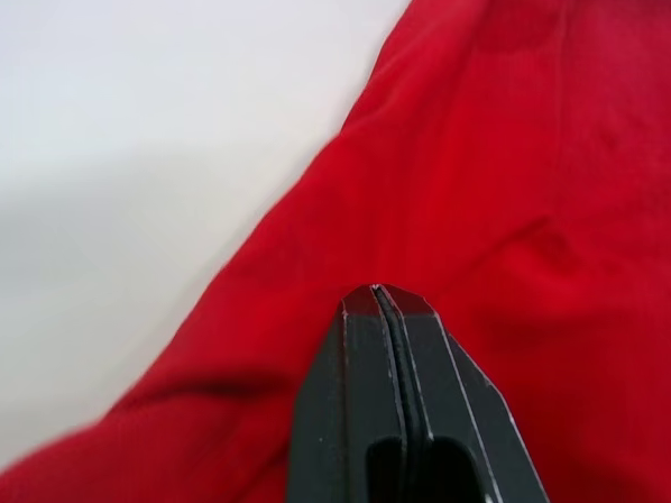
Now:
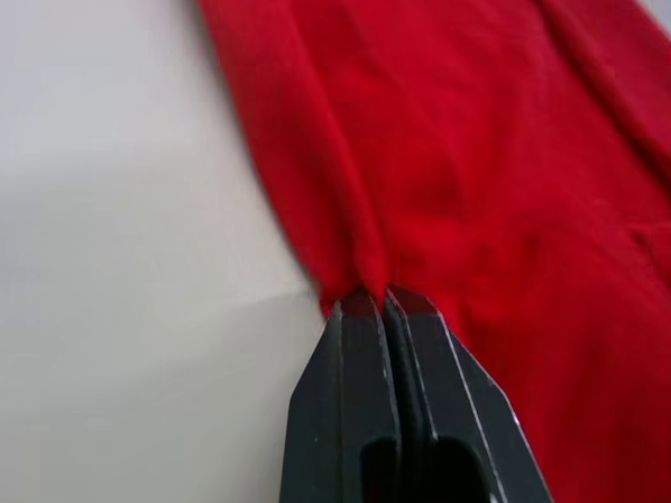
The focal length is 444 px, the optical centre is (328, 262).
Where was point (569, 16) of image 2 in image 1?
out of view
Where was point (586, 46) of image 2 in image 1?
out of view
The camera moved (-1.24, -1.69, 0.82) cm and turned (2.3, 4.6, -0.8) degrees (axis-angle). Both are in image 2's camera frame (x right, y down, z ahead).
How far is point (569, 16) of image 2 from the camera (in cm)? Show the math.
In image 1: out of view, so can't triangulate
Depth ≈ 18.7 cm
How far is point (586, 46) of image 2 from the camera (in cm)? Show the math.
In image 1: out of view, so can't triangulate
Depth ≈ 17.8 cm
